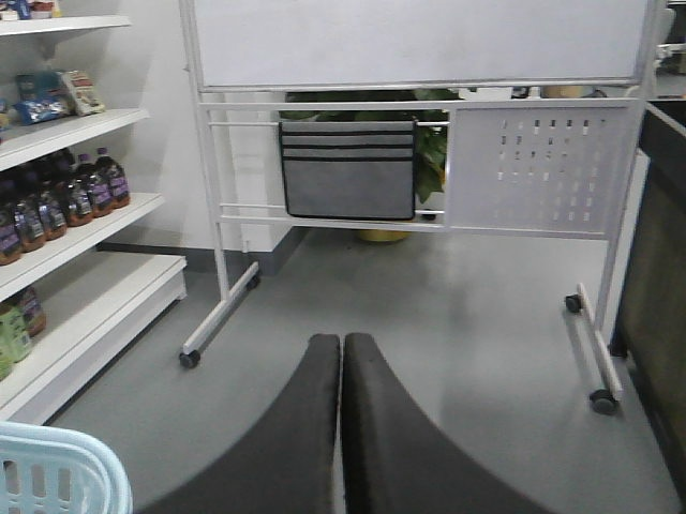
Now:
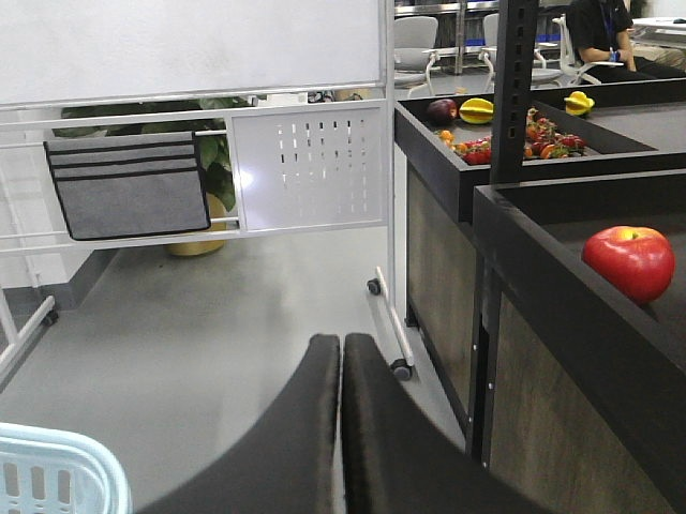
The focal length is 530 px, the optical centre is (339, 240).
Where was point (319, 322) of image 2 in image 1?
[507, 331]
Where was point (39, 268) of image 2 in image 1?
[249, 235]
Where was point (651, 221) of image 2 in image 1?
out of view
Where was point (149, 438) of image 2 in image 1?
hidden
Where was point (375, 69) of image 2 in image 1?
[631, 63]
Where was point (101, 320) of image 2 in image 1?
[295, 291]
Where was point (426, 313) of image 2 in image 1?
[645, 345]
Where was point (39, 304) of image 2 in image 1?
[246, 268]
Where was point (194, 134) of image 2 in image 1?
[415, 124]
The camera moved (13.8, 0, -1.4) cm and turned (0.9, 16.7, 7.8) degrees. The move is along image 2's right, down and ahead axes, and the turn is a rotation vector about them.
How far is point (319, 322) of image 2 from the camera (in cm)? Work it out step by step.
In image 1: (507, 331)
Lens distortion: small
With the camera's turn undone = (507, 331) rotated by (-0.9, -16.7, -7.8) degrees = (359, 323)
Shift in x = 359 − 319 = 40 px
Pixels from centre = 359 − 339 = 20 px
Depth = (focal length × move right − pixels from centre × move ahead) / shift = (530 × 13.8 − 20 × (-1.4)) / 40 = (7314 − (-28)) / 40 = 7342 / 40 = 183.6 cm
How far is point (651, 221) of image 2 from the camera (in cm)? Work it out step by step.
In image 1: out of view, so can't triangulate
Depth ≈ 85.2 cm
